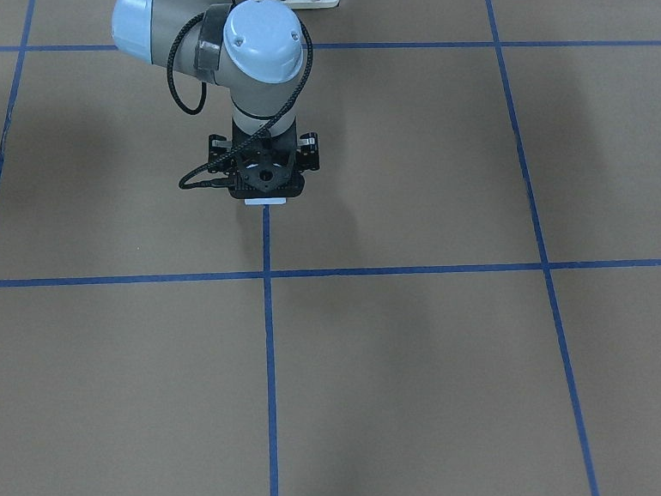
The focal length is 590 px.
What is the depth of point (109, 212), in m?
0.857
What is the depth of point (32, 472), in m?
0.719
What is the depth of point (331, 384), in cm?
77.8
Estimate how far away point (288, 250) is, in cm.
84.6
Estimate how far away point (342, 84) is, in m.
0.973
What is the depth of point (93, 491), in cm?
71.5
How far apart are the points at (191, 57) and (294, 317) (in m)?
0.387
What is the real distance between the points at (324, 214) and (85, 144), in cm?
38.0
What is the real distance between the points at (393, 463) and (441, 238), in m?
0.314
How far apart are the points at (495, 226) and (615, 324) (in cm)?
20.9
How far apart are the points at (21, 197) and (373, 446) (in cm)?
60.0
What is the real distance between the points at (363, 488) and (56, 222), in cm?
55.0
